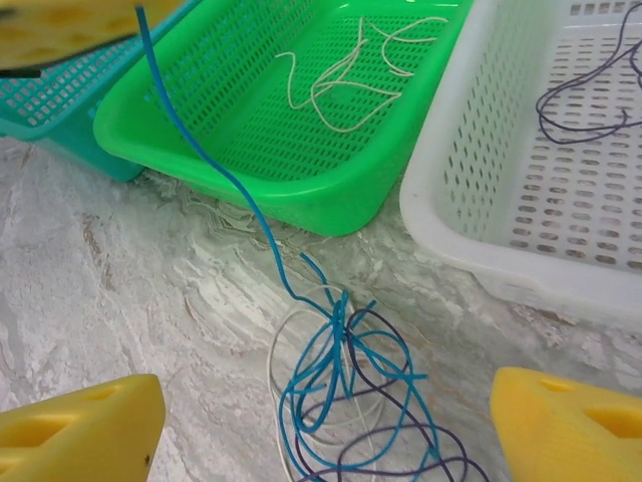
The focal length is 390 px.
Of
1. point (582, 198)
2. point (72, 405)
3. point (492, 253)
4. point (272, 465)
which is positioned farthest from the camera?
point (582, 198)

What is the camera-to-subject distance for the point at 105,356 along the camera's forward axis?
0.990 feet

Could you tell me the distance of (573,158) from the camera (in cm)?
27.5

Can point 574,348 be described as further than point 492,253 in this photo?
Yes

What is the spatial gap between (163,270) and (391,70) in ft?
0.930

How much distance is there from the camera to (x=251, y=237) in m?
0.327

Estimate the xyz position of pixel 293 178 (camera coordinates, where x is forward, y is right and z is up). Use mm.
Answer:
(343, -25, 55)

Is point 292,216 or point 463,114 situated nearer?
point 463,114

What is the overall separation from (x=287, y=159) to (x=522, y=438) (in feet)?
1.014

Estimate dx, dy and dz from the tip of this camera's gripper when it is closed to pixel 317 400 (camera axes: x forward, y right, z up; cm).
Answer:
(14.7, -0.4, -6.2)

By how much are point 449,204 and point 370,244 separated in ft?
0.342

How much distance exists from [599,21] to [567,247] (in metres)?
0.230

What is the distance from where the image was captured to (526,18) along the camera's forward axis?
290 mm

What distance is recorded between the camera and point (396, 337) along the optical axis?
0.812 feet

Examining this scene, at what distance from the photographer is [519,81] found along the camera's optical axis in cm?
28.8

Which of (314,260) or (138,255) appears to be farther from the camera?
(138,255)

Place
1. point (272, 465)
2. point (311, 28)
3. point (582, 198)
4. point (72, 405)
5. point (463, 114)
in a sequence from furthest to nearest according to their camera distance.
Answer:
point (311, 28)
point (582, 198)
point (272, 465)
point (463, 114)
point (72, 405)

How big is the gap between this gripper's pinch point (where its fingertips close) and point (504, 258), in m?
0.089

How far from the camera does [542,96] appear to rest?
306 millimetres

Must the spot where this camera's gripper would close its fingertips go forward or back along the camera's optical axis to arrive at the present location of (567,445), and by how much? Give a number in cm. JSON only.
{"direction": "back", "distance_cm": 2.6}

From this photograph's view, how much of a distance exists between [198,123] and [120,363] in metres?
0.229

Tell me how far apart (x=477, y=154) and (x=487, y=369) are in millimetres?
123

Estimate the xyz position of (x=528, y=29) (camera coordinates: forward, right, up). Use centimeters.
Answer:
(29.5, 15.7, 16.1)

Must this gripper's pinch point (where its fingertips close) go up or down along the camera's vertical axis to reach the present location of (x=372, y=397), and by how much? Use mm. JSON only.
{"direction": "down", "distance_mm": 57}

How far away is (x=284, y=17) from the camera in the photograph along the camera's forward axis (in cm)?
43.9

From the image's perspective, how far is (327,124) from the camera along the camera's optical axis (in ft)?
1.182

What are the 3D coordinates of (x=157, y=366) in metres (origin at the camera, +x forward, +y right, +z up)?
(0.285, -0.120, -0.091)
